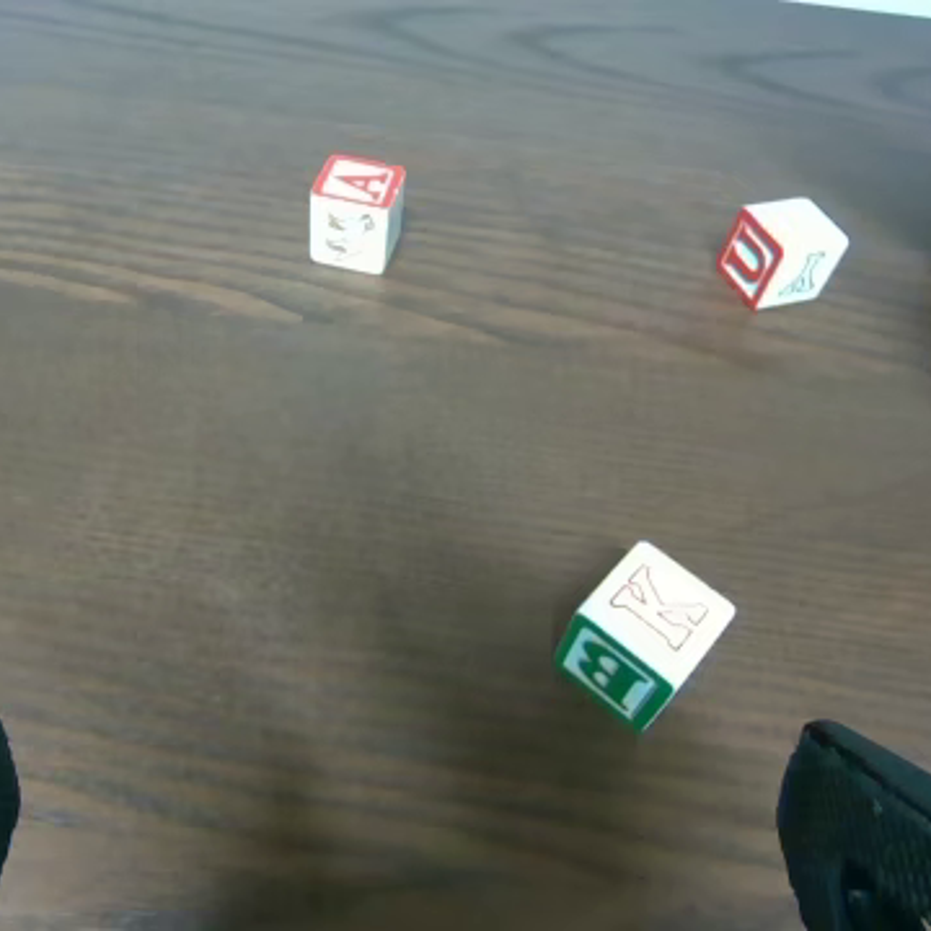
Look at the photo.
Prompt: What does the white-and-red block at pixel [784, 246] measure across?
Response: roughly 0.042 m

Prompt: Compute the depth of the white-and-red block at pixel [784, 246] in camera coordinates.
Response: Maybe 0.310 m.

